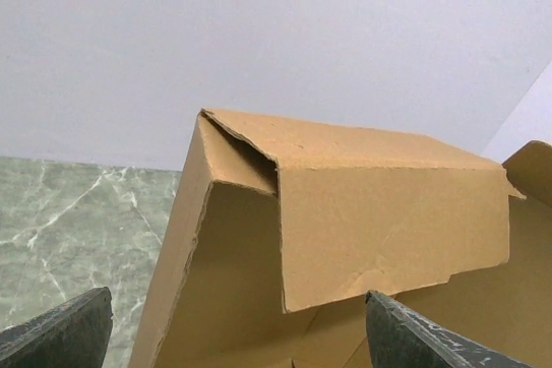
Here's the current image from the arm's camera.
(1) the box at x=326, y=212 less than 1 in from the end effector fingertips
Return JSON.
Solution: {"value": false}
